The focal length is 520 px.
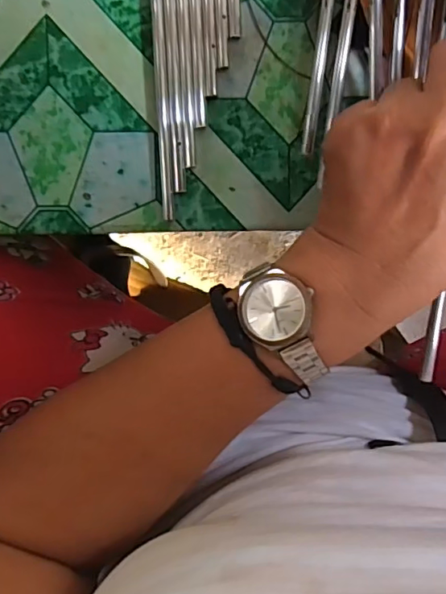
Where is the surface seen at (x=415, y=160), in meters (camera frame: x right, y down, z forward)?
(0.075, -0.053, 0.197)

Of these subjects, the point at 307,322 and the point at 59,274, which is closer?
the point at 307,322

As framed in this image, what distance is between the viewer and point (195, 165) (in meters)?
0.268

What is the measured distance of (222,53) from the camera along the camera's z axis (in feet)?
0.845

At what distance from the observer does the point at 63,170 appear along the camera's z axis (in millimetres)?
272

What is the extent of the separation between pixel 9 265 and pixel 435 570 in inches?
10.24

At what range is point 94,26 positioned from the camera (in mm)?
259

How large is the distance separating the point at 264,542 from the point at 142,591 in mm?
48

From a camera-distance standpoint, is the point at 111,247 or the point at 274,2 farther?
the point at 111,247

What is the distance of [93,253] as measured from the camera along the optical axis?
71.0cm

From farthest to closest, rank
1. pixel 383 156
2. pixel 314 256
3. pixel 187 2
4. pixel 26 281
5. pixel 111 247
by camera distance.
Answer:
pixel 111 247, pixel 26 281, pixel 187 2, pixel 314 256, pixel 383 156

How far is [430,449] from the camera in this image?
28.3 cm

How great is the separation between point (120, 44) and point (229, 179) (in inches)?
3.49

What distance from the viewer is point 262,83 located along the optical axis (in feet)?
0.863

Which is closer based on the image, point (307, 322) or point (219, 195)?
point (307, 322)

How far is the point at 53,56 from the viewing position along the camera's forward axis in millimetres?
262

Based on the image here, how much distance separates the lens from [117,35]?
25.9cm

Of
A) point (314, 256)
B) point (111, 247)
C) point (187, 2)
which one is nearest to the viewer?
point (314, 256)

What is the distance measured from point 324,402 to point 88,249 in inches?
18.11

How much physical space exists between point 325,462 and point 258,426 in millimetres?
67

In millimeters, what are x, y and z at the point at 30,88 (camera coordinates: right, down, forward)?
(-100, -108, 266)

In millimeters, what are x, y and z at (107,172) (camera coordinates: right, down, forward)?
(-61, -66, 272)

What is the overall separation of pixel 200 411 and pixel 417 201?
0.127m
